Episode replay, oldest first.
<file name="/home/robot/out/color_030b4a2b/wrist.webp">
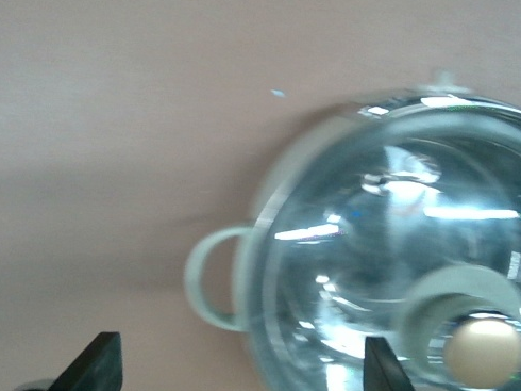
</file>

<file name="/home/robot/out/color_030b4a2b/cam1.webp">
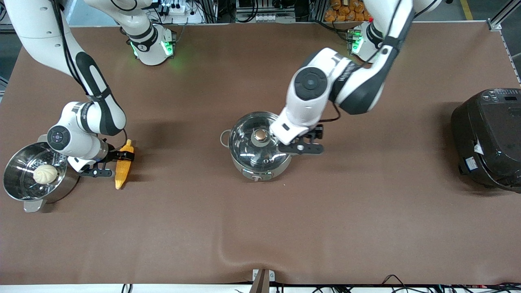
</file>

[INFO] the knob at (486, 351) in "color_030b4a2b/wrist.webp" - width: 3.6 cm
